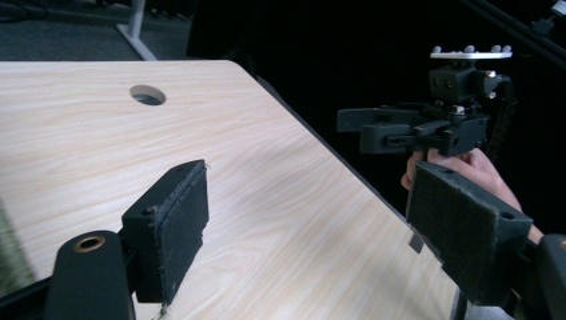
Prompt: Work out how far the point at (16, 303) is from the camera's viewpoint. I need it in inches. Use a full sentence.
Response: The depth of the point at (16, 303) is 2.1 in.

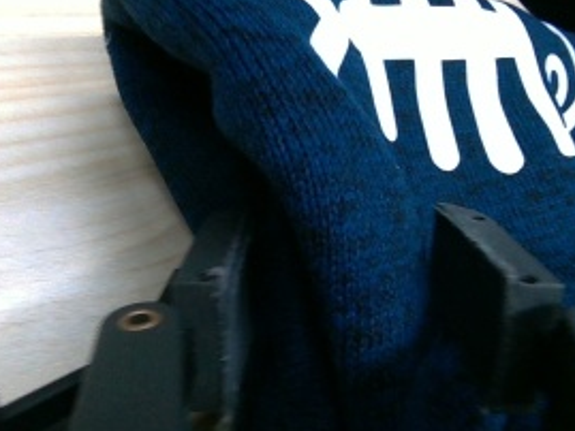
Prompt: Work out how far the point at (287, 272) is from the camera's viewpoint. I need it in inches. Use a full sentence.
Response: The depth of the point at (287, 272) is 3.3 in.

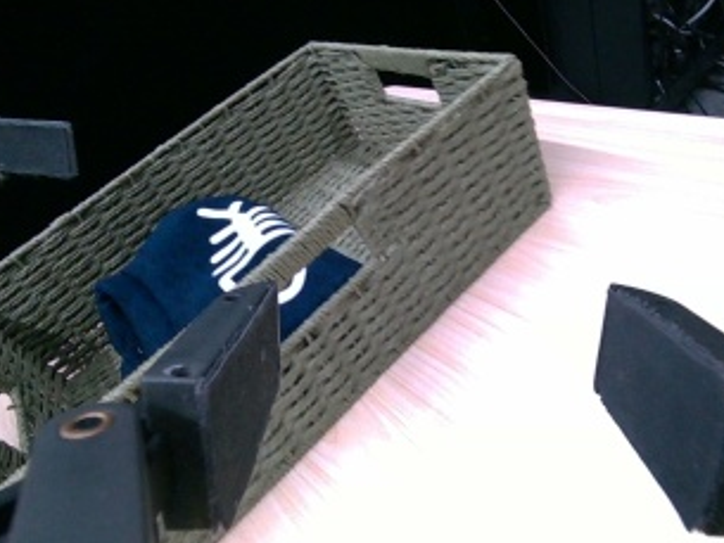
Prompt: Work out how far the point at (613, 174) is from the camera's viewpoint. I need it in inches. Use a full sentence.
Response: The depth of the point at (613, 174) is 15.2 in.

